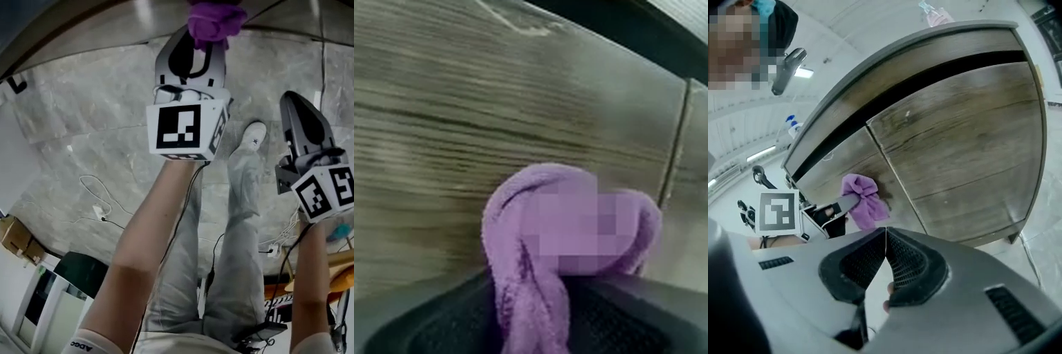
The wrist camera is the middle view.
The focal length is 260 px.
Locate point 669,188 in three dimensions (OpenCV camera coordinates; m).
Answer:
(0.097, 0.009, 0.168)

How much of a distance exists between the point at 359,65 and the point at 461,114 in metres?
0.045

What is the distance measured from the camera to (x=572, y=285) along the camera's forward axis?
3.54 inches

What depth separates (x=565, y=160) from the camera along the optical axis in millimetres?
127

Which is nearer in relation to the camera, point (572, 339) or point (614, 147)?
point (572, 339)

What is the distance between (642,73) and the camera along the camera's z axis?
0.436 feet

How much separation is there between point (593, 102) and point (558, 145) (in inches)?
1.12

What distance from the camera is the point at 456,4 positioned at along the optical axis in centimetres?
8.7

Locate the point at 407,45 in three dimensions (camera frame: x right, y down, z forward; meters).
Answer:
(-0.048, -0.050, 0.085)

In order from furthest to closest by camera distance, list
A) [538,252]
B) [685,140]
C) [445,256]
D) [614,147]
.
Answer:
[685,140], [614,147], [445,256], [538,252]

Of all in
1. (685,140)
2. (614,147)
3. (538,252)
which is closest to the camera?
(538,252)

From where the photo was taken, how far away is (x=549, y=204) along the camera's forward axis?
9.7 centimetres

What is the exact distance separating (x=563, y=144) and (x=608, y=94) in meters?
0.036

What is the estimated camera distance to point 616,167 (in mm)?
142

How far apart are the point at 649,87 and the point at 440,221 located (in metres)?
0.134

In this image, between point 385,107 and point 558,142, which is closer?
point 385,107

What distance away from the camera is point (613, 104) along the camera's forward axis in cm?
13.0

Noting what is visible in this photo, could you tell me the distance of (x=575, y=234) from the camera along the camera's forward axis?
92mm

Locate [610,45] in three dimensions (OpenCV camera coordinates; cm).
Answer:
(4.2, -6.8, 11.9)

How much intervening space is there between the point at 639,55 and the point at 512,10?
76 millimetres

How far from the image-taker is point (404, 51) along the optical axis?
0.279 feet

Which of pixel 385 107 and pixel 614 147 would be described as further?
pixel 614 147

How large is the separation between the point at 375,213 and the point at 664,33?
0.600 ft
